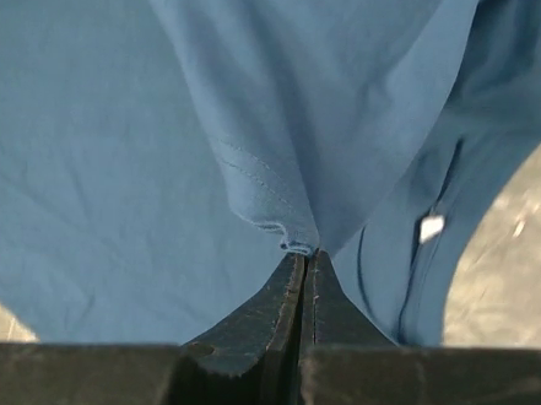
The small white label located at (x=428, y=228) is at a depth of 291 mm.
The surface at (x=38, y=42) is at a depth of 390 mm.
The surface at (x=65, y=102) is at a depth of 390 mm.
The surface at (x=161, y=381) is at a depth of 34 mm.
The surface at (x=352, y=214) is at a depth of 203 mm.
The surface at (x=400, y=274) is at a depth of 307 mm.
